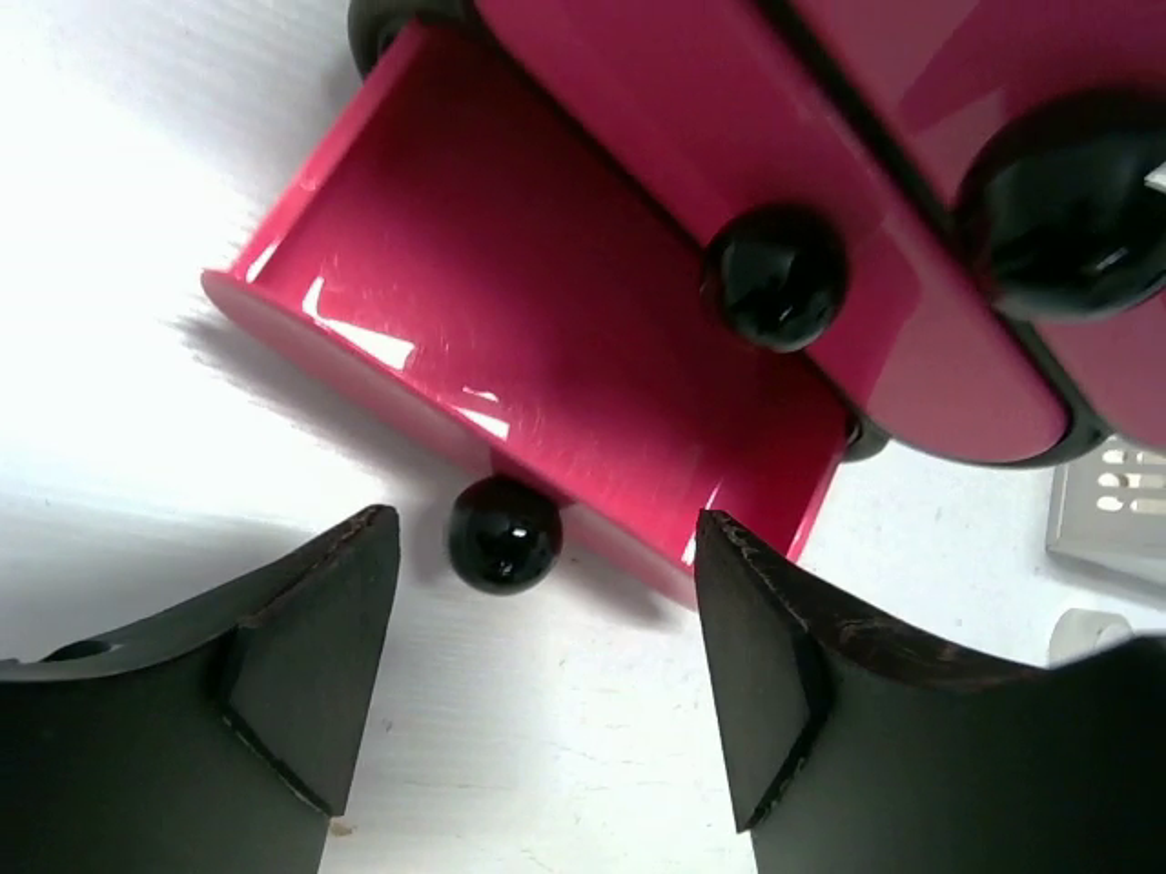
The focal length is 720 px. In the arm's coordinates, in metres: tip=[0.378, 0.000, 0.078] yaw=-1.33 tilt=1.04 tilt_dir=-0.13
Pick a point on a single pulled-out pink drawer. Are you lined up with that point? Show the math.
Single pulled-out pink drawer: pixel (531, 310)
Where the gripper would land if it went straight down: (484, 517)
Gap right in the picture ≈ 0.027 m
Gap up in the picture ≈ 0.060 m
Picture right, in the arm's axes = (cos(yaw), sin(yaw)) = (cos(-1.33), sin(-1.33)) = (0.238, -0.971)
Picture up, in the arm's axes = (-sin(yaw), cos(yaw)) = (0.971, 0.238)
Move = gap right * picture right + gap up * picture up = 0.027 * (0.238, -0.971) + 0.060 * (0.971, 0.238) = (0.065, -0.012) m
Goal = tip + move = (0.378, 0.000) + (0.065, -0.012) = (0.443, -0.012) m
Distance to move = sqrt(0.065^2 + (-0.012)^2) = 0.066 m
Lined up (within 0.02 m)? 0.066 >= 0.02, so no
